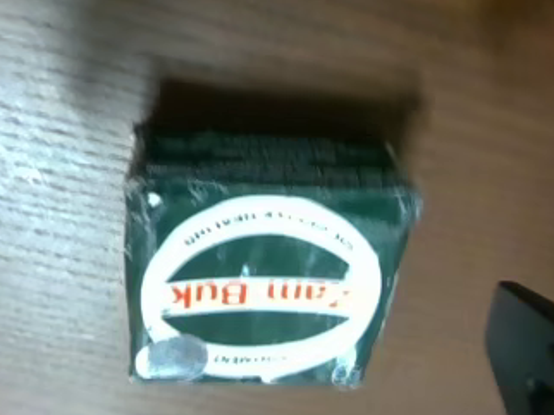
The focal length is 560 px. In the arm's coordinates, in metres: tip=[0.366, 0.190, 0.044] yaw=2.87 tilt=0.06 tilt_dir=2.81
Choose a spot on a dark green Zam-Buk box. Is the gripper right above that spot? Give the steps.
Dark green Zam-Buk box: pixel (274, 204)
Going straight down, the gripper lands at: (202, 254)
Error right in the picture ≈ 0.014 m
Error up in the picture ≈ 0.012 m
Picture right, in the arm's axes = (cos(yaw), sin(yaw)) = (cos(2.87), sin(2.87)) = (-0.963, 0.268)
Picture up, in the arm's axes = (-sin(yaw), cos(yaw)) = (-0.268, -0.963)
Move = error right × picture right + error up × picture up = 0.014 × (-0.963, 0.268) + 0.012 × (-0.268, -0.963) = (-0.017, -0.008) m
New position = tip + move = (0.366, 0.190) + (-0.017, -0.008) = (0.349, 0.182) m
Distance to move = √((-0.017)² + (-0.008)²) = 0.019 m
Lined up (within 0.02 m)? 0.019 < 0.02, so yes
